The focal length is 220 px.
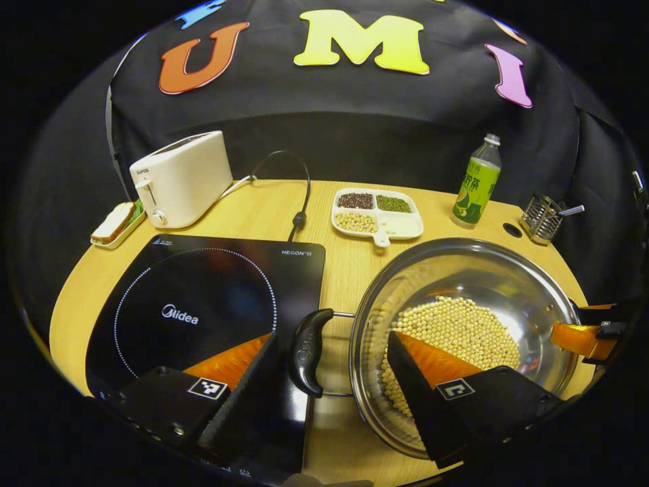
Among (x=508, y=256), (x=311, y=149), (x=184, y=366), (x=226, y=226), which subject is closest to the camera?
(x=184, y=366)

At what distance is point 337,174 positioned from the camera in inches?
21.30

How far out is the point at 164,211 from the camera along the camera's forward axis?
309 mm

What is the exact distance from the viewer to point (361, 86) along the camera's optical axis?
0.379 m

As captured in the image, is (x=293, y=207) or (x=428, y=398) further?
(x=293, y=207)

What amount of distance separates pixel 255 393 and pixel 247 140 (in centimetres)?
58.1

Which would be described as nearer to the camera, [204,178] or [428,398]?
[428,398]

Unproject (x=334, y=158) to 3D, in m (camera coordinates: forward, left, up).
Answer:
(0.512, -0.024, 0.246)

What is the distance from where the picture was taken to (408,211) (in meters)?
0.359

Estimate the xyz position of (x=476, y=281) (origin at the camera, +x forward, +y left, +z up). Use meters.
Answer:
(0.206, -0.179, -0.050)

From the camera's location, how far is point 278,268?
20.9 centimetres

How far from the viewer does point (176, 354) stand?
0.124 metres

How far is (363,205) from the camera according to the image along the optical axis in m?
0.377

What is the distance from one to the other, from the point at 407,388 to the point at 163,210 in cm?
43.2

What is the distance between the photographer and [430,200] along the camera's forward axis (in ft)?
1.348

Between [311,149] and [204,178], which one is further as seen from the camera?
[311,149]

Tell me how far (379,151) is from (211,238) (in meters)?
0.452

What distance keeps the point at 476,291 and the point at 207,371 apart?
0.273 m

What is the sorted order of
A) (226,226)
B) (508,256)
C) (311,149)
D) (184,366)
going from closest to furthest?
(184,366) → (508,256) → (226,226) → (311,149)

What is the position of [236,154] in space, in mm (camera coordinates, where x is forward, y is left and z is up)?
(503, 239, 270)

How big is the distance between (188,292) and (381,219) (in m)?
0.296

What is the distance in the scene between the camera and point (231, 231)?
0.340 metres

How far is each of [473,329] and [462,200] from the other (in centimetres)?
25.4
